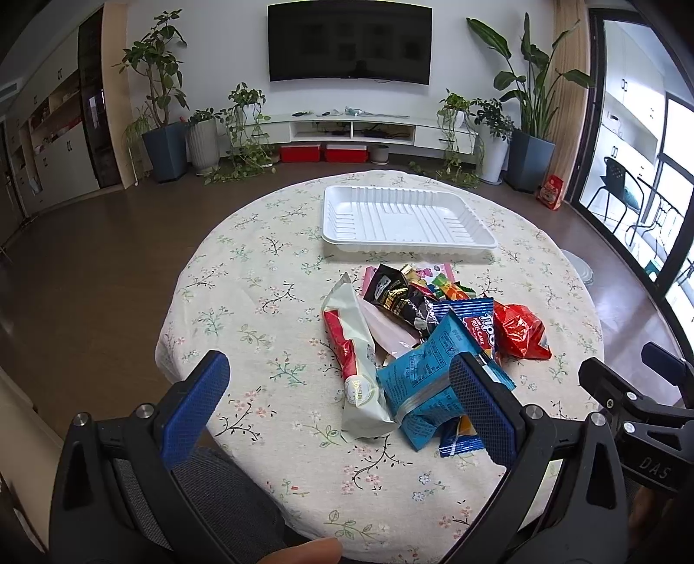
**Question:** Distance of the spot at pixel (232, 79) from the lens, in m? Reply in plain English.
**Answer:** Relative to the camera, the spot at pixel (232, 79) sits at a depth of 1.835 m.

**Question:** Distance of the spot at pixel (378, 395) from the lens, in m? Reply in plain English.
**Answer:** Relative to the camera, the spot at pixel (378, 395) sits at a depth of 0.218 m.

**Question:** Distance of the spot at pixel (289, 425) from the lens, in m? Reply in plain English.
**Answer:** Relative to the camera, the spot at pixel (289, 425) sits at a depth of 0.223 m.

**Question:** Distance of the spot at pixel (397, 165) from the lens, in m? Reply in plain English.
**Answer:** Relative to the camera, the spot at pixel (397, 165) sits at a depth of 2.168 m.

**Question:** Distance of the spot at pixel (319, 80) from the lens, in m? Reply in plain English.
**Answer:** Relative to the camera, the spot at pixel (319, 80) sits at a depth of 1.919 m.

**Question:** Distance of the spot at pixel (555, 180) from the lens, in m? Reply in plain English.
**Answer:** Relative to the camera, the spot at pixel (555, 180) sits at a depth of 1.781 m.

